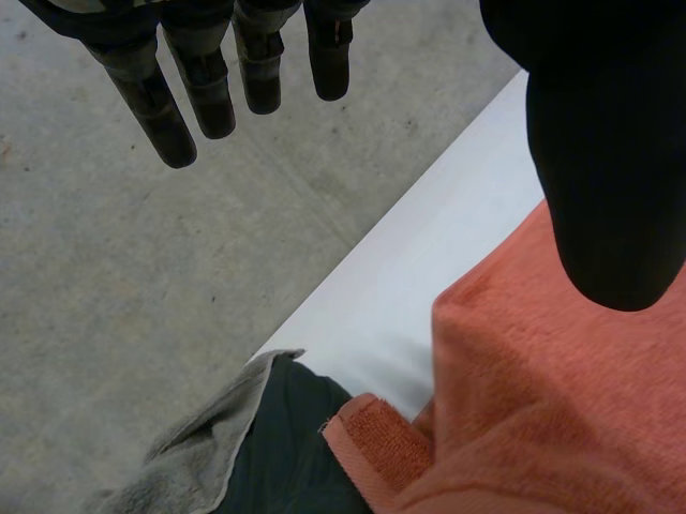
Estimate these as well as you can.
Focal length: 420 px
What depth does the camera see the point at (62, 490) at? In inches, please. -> 21.3 in
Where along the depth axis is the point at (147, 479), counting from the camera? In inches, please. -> 10.8 in
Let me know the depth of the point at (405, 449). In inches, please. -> 8.2 in
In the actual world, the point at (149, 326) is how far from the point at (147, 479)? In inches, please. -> 12.9 in
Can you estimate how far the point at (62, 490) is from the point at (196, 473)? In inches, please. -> 15.5 in
